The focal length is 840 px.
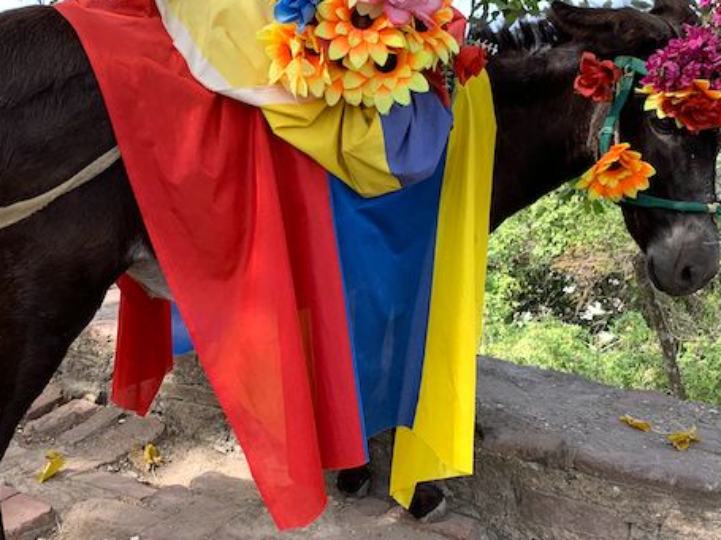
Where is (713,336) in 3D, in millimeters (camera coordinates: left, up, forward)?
(-3813, -715, 8961)

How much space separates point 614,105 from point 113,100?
4.12 feet

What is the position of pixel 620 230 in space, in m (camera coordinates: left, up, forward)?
(-2.98, 0.46, 9.52)

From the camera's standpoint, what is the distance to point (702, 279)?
2192 mm

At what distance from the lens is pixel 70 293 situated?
2033mm

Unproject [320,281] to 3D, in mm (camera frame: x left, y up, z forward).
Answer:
(98, -27, 2096)

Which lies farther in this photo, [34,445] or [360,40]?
[34,445]

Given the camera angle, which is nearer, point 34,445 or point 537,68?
point 537,68

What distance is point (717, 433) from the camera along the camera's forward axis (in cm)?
255

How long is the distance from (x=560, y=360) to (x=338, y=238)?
563cm

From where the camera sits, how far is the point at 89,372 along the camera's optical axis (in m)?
3.50

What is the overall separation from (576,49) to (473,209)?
0.53 metres

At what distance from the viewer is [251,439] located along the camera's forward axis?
204 centimetres

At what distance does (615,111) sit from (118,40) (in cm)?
126

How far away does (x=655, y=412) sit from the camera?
8.89 feet

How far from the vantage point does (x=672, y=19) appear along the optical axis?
2276mm

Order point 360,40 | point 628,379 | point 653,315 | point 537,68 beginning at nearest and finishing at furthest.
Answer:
1. point 360,40
2. point 537,68
3. point 653,315
4. point 628,379

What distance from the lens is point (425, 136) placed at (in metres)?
2.05

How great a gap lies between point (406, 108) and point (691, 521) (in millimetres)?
1364

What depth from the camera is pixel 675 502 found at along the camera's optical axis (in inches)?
90.1

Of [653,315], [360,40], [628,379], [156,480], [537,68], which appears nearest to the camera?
[360,40]

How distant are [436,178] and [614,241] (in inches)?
316
